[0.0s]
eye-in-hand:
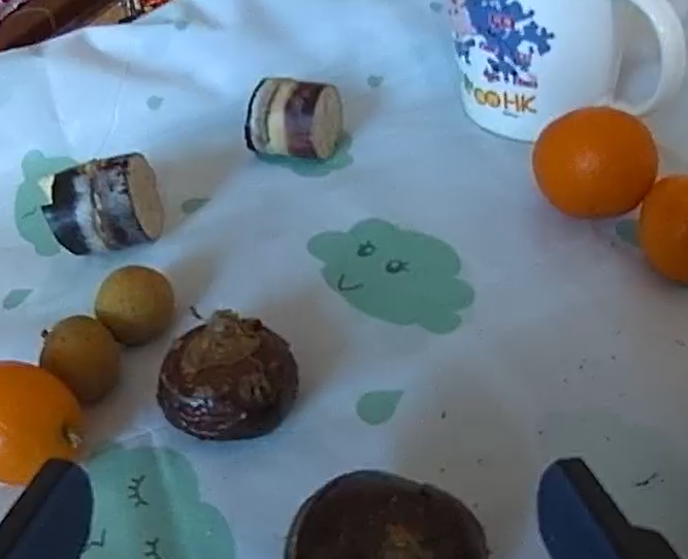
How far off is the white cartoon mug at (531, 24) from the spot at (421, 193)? 8.5 cm
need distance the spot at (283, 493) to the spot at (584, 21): 21.3 cm
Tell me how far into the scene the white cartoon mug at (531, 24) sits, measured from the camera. 23.6 cm
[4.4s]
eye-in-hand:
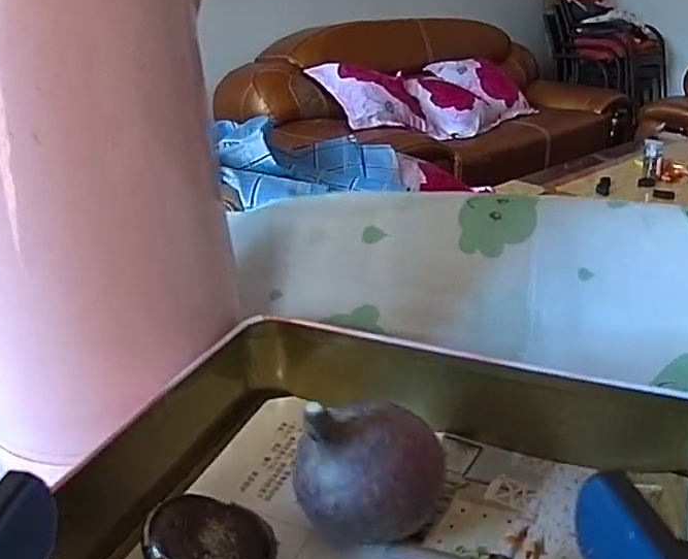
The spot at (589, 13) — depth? 361.5 cm
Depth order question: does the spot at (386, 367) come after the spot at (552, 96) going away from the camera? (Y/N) N
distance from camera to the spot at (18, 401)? 22.5 cm
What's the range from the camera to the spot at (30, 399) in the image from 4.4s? 22.4 cm
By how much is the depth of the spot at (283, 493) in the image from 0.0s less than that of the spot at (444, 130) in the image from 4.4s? 232.0 cm
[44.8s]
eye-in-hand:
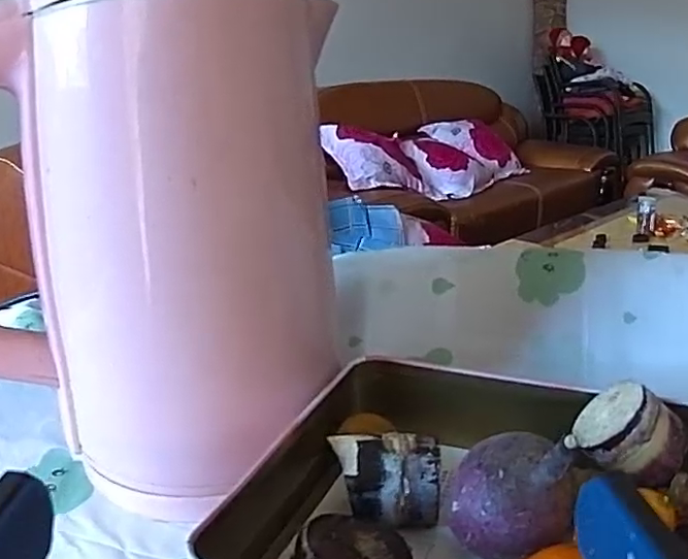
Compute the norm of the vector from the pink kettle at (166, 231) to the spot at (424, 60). 356.1 cm
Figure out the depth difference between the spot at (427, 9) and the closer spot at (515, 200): 82.2 cm
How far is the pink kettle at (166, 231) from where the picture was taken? 22.6 cm
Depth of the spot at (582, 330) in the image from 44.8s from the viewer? 35.6 cm
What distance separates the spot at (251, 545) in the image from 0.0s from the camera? 14.7 cm
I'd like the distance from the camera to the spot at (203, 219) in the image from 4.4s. 24.9 cm
